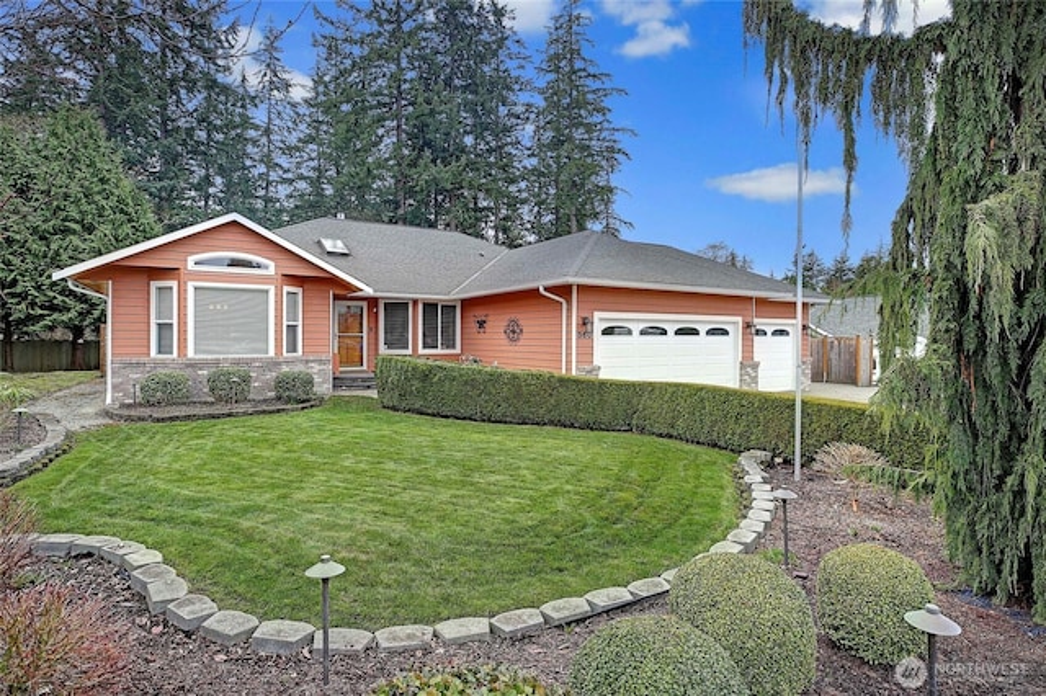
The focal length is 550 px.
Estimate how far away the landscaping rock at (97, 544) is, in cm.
420.3
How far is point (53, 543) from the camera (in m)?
4.19
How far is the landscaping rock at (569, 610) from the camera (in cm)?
328.4
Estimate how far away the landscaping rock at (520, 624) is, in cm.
315.3
